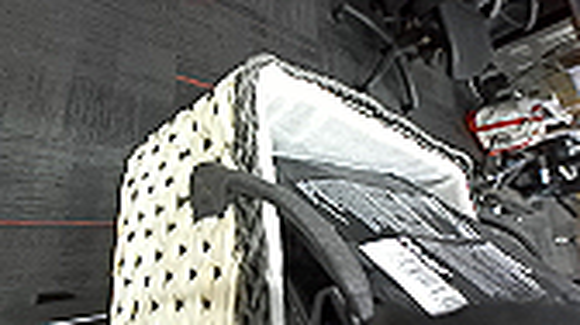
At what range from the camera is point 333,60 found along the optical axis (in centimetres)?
143.9

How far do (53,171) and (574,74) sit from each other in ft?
9.631

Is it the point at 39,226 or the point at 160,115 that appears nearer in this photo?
the point at 39,226

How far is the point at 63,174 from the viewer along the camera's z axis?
70.3 centimetres

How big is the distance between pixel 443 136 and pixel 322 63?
3.633ft

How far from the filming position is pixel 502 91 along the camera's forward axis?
2.731 m

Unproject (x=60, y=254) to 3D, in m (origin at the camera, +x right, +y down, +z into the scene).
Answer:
(-0.493, 0.181, 0.671)

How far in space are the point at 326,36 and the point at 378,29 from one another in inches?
10.62

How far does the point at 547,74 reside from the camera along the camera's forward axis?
2.257m

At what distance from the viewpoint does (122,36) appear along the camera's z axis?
0.853 metres

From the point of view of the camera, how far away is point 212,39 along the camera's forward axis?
40.96 inches

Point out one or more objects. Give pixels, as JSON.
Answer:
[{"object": "basket", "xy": [174, 250]}]

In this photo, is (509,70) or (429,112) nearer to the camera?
(429,112)

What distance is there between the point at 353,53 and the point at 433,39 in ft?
1.200

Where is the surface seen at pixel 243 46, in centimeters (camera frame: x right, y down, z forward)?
(-15.5, -45.1, 112.1)

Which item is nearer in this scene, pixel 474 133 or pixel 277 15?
pixel 277 15

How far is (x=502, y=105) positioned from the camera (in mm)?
2140

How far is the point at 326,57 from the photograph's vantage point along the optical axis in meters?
1.415
